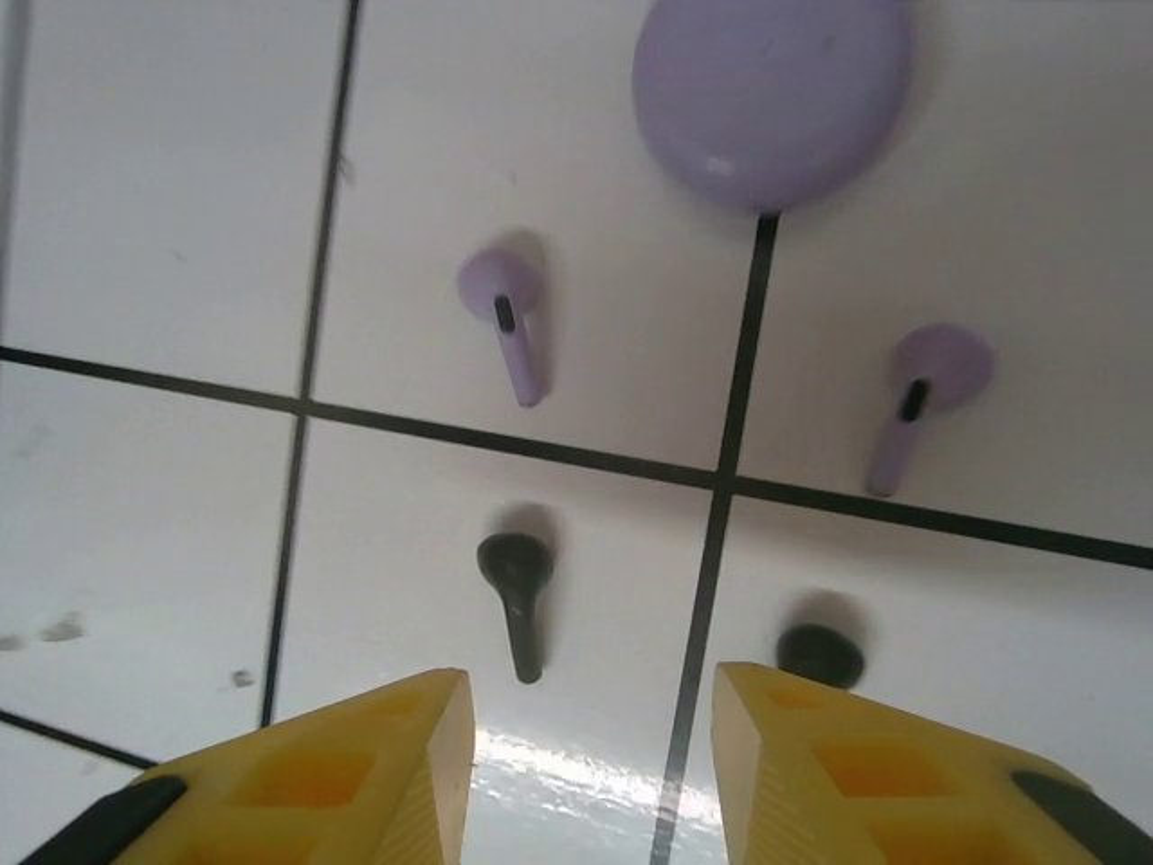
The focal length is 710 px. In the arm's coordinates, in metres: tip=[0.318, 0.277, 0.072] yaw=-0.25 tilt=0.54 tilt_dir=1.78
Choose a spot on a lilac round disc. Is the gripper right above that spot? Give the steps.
Lilac round disc: pixel (773, 81)
Where the gripper would land: (661, 608)
Gap right in the image ≈ 0.025 m
Gap up in the image ≈ 0.096 m
Image right, in the arm's axes = (cos(yaw), sin(yaw)) = (cos(-0.25), sin(-0.25)) = (0.969, -0.247)
Image up, in the arm's axes = (-sin(yaw), cos(yaw)) = (0.247, 0.969)
Move = gap right * image right + gap up * image up = 0.025 * (0.969, -0.247) + 0.096 * (0.247, 0.969) = (0.048, 0.087) m
Target = tip + move = (0.318, 0.277) + (0.048, 0.087) = (0.366, 0.364) m
Length of the move = sqrt(0.048^2 + 0.087^2) = 0.099 m
Lined up (within 0.02 m)? 0.099 >= 0.02, so no
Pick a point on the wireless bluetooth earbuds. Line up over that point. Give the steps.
Wireless bluetooth earbuds: pixel (517, 597)
Where the gripper would land: (661, 608)
Gap right in the image ≈ -0.029 m
Gap up in the image ≈ 0.003 m
Image right, in the arm's axes = (cos(yaw), sin(yaw)) = (cos(-0.25), sin(-0.25)) = (0.969, -0.247)
Image up, in the arm's axes = (-sin(yaw), cos(yaw)) = (0.247, 0.969)
Move = gap right * image right + gap up * image up = -0.029 * (0.969, -0.247) + 0.003 * (0.247, 0.969) = (-0.027, 0.010) m
Target = tip + move = (0.318, 0.277) + (-0.027, 0.010) = (0.291, 0.287) m
Length of the move = sqrt((-0.027)^2 + 0.010^2) = 0.029 m
Lined up before the move (within 0.02 m)? 0.029 >= 0.02, so no
